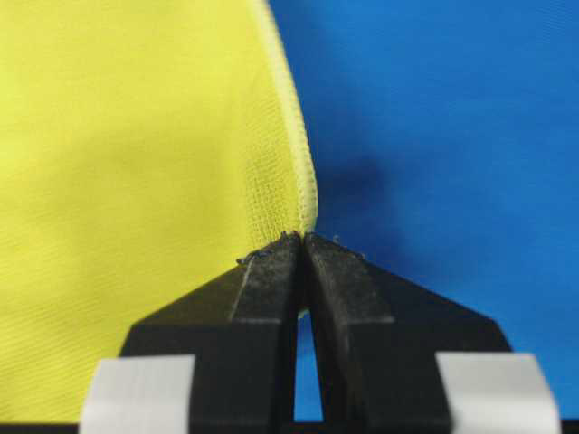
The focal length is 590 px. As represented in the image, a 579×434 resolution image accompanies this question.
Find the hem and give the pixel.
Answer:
(295,127)

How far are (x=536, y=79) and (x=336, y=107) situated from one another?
0.08m

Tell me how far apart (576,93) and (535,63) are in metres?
0.02

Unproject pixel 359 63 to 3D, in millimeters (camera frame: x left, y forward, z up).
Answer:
(-28, 225, 62)

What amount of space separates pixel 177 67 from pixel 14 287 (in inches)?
3.81

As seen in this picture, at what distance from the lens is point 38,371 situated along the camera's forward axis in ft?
0.62

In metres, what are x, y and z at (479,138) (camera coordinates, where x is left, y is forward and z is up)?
(-0.073, 0.221, 0.033)

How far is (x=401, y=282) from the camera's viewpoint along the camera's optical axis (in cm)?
11.0

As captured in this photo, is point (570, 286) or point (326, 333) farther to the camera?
point (570, 286)

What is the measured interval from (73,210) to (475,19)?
16.8 centimetres

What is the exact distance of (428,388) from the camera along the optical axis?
0.08 meters

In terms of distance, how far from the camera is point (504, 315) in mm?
206

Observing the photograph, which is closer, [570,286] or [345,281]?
[345,281]

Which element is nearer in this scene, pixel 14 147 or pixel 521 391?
pixel 521 391

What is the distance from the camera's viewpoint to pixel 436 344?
0.08m

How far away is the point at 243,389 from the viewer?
7.7 centimetres

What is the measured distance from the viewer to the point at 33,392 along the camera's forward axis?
7.35 inches

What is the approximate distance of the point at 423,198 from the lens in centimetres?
21.5
